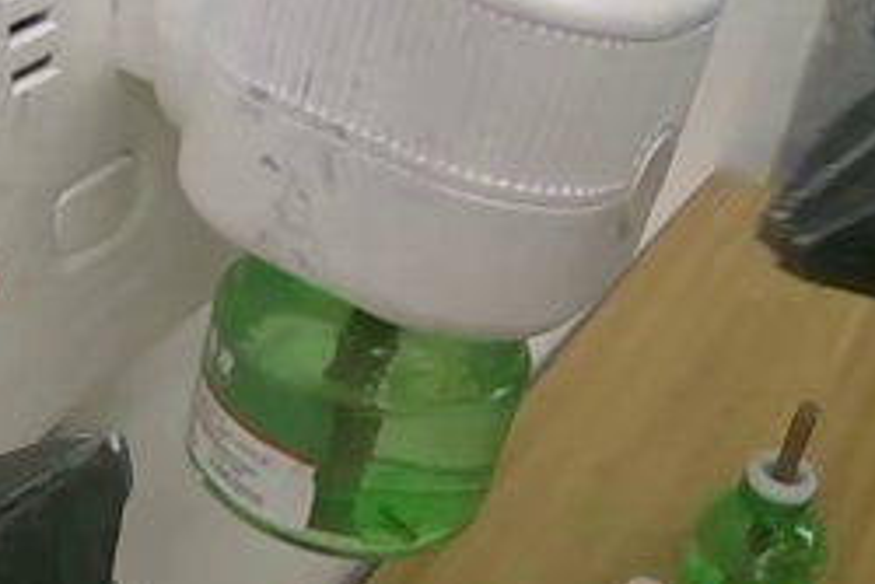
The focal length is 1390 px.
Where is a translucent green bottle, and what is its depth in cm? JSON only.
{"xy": [344, 428], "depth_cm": 17.4}
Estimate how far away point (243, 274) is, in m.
0.174
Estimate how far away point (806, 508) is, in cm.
42.3
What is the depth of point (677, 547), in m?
0.457
